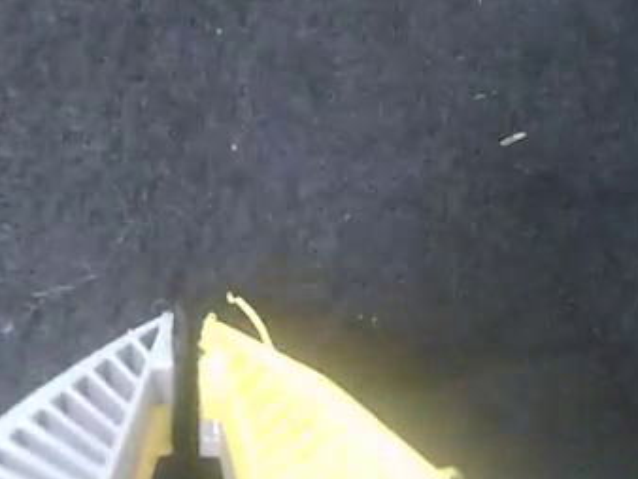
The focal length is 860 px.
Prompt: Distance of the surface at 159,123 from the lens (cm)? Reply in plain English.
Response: Roughly 12.7 centimetres.

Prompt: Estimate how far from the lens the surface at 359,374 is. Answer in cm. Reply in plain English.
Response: It's roughly 12.9 centimetres from the lens.

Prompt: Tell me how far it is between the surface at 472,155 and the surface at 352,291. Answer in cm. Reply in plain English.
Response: Just about 2.7 centimetres.

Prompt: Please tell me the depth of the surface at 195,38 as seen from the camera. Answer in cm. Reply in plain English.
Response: About 12.7 centimetres from the camera.

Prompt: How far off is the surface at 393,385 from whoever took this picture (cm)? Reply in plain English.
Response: It's about 13.0 centimetres away.

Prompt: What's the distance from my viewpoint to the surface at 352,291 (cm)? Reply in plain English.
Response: Estimated at 12.8 centimetres.

